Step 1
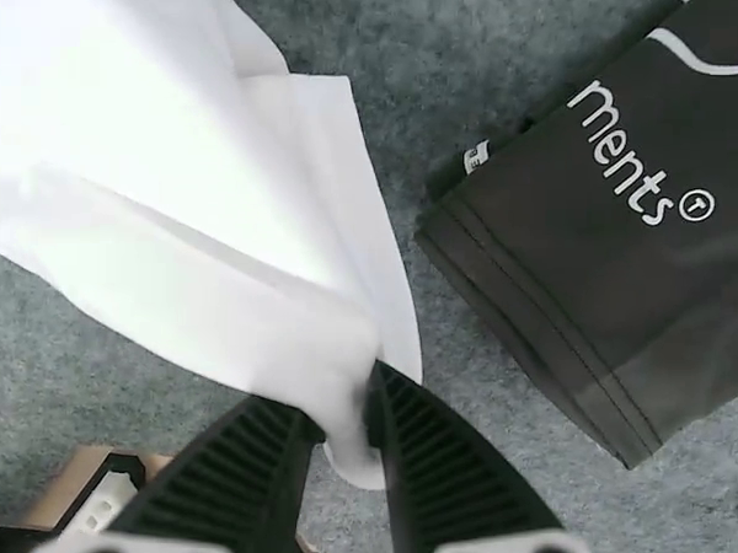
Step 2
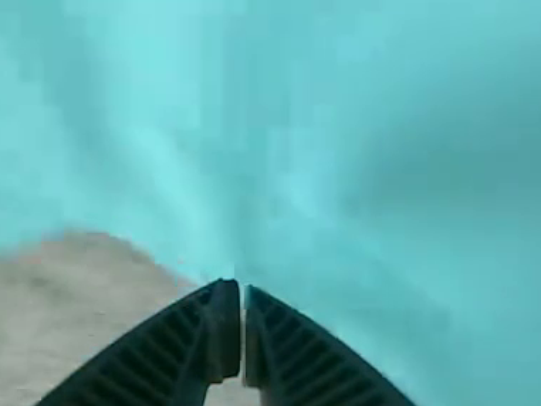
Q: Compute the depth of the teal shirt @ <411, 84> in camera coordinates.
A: 5.9 inches
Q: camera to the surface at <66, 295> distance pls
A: 7.8 inches
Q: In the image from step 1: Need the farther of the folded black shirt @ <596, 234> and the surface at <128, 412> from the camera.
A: the surface at <128, 412>
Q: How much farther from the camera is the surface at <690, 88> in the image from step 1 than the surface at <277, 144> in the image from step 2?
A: 1.3 inches
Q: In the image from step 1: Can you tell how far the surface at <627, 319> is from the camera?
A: 8.4 inches
